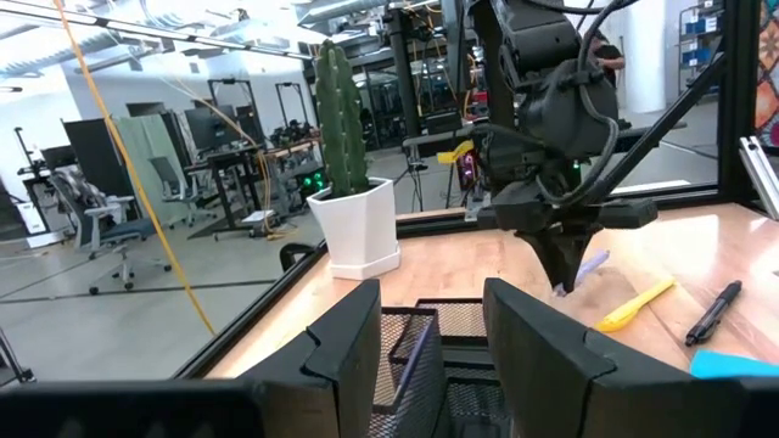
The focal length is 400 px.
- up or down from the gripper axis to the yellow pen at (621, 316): down
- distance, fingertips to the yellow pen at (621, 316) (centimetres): 38.2
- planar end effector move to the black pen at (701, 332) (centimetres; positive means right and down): (27.2, 16.0)
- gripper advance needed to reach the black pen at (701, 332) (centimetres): 20.5
